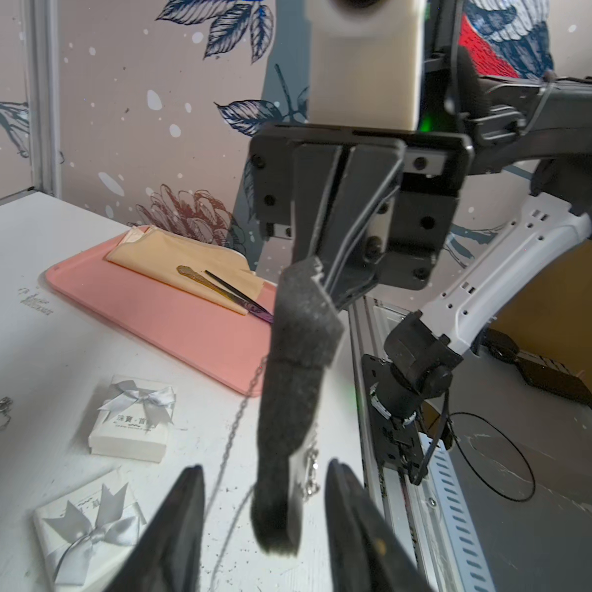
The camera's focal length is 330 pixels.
Input: Please work out how wide the box at (129, 434) is. Round it.
Output: 3 inches.
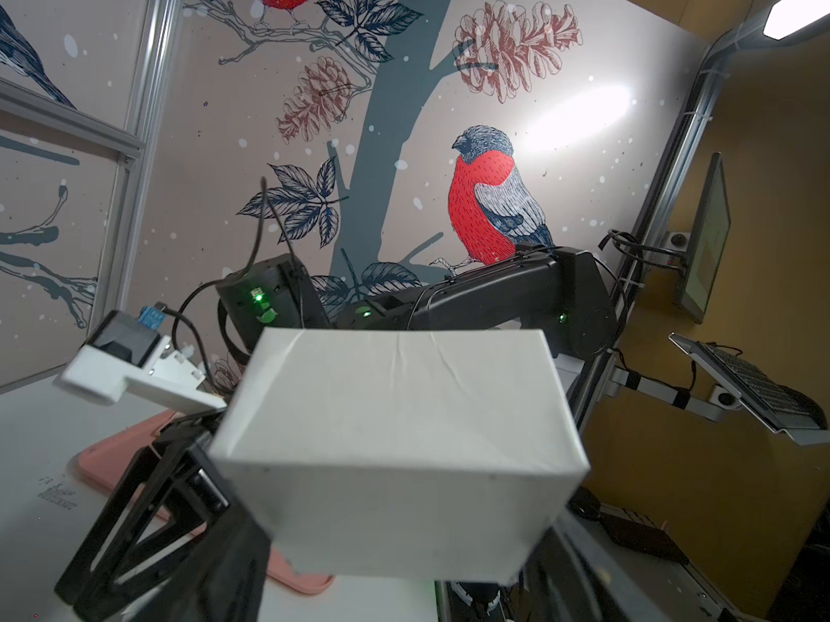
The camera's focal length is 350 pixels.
Input: Please work out how wide the white box is. Round it.
Output: 3 inches.
